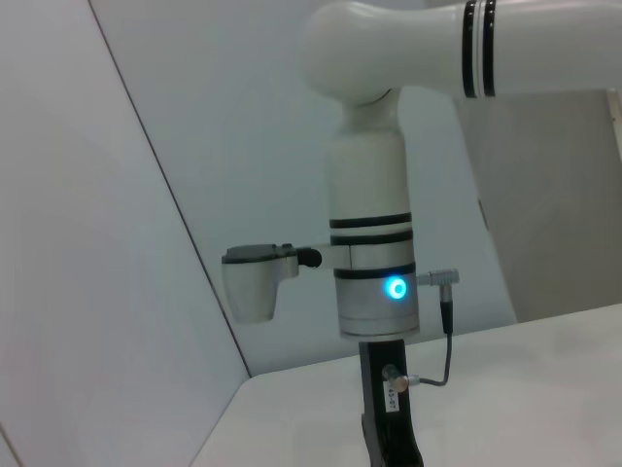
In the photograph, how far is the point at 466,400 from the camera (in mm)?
627

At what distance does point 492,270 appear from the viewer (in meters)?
0.752

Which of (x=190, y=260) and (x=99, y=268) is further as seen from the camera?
(x=190, y=260)

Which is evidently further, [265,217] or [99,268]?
[265,217]

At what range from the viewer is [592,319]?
686 mm

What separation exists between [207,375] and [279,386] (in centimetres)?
9.8

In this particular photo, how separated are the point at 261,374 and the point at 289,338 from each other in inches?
2.61

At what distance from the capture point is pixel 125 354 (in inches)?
24.91

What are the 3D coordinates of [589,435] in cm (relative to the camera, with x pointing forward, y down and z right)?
(51.6, 17.2, 24.6)

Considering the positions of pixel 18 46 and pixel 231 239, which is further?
pixel 231 239

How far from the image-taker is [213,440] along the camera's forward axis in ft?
2.358

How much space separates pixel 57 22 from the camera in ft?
2.202

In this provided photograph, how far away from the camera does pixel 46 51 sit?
2.101 feet

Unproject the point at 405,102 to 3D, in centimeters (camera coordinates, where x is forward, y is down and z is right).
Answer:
(70.3, -15.8, 12.0)

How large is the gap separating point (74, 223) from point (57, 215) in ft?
0.075

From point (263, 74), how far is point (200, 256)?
0.261 m

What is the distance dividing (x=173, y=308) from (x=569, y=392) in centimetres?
45.0

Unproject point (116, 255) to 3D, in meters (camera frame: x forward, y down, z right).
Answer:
(0.660, 0.021, -0.209)

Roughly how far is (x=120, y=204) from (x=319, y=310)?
0.299 meters

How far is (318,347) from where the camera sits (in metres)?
0.832

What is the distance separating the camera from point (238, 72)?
2.410ft
